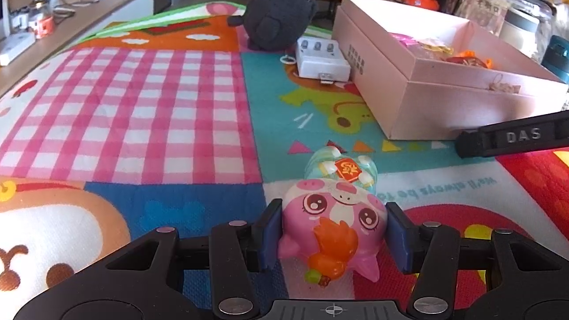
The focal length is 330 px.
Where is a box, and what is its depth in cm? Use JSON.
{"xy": [420, 85], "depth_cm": 22.6}
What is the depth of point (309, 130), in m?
0.240
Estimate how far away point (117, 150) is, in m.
0.175
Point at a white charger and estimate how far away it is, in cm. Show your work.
Position in the image: (323, 61)
Endpoints: (295, 55), (348, 63)
Size in the image = √((348 - 295)² + (63 - 55)²) = 54 px
Physical size ≈ 5.2 cm
Distance = focal length · physical size / size in the image = 330 · 5.2 / 54 = 31.8 cm
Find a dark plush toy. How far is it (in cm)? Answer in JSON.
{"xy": [278, 13], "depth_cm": 30.1}
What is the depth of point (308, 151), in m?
0.219
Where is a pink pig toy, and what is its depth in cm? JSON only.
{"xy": [334, 234], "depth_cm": 11.8}
